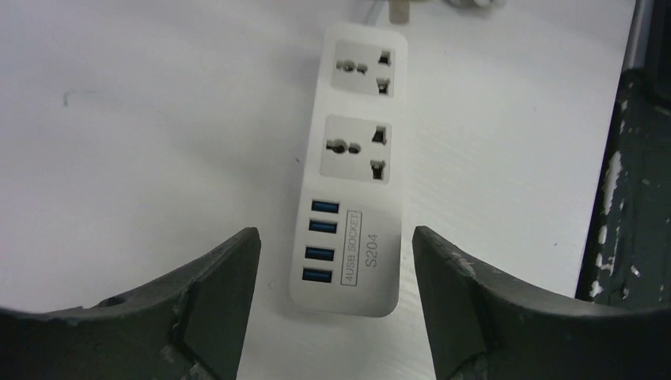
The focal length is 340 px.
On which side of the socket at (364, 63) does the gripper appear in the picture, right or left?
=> left
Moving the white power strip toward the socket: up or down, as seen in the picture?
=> up
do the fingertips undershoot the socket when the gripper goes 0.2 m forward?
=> no
